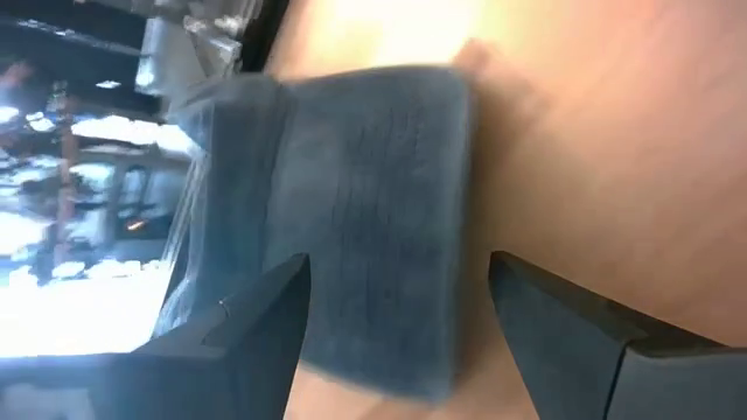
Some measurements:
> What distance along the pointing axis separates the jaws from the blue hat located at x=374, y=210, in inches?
1.3 inches
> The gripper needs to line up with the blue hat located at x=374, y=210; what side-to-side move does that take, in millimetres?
left 11 millimetres
